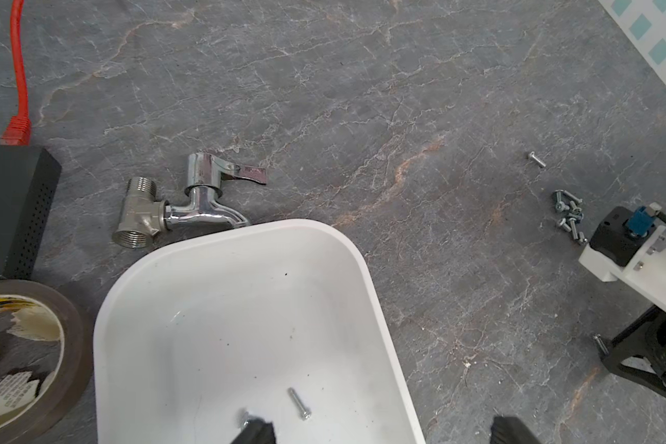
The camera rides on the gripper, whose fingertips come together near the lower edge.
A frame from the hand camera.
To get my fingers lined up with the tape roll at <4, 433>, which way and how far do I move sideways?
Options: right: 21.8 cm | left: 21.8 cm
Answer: left: 21.8 cm
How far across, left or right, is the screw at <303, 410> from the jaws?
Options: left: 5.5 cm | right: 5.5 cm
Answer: left: 5.5 cm
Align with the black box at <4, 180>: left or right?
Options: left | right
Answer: left
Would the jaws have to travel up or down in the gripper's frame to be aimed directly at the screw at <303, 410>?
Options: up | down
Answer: down
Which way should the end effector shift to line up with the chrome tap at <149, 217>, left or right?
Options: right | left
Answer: left
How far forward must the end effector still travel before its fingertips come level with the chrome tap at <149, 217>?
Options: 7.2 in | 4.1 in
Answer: 7.2 in
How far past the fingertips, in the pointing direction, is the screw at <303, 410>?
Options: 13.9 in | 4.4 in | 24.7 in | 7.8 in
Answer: 4.4 in
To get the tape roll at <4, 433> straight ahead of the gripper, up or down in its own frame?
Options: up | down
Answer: down
